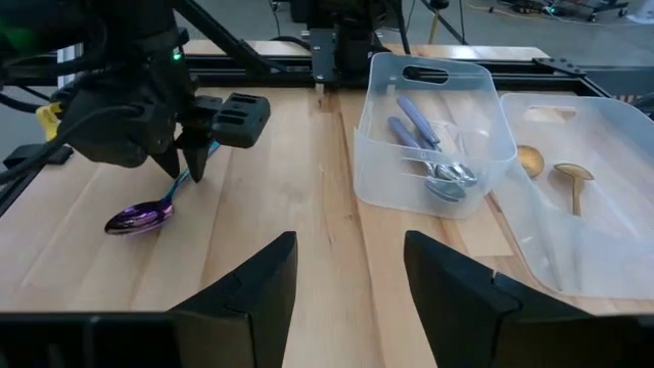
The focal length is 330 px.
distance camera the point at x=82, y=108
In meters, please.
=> about 0.235 m
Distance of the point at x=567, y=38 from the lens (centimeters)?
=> about 313.0 cm
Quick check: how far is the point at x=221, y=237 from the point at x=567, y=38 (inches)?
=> about 157.6 in
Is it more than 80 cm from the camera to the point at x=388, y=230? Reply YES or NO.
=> NO
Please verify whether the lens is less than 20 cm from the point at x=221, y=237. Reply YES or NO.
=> NO
